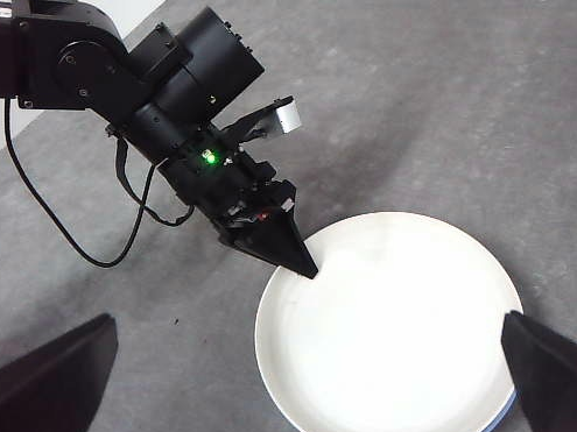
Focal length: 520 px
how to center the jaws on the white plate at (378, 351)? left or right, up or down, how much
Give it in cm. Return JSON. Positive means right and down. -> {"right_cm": 5.5, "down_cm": 19.3}
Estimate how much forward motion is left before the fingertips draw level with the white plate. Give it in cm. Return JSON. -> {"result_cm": 24.9}
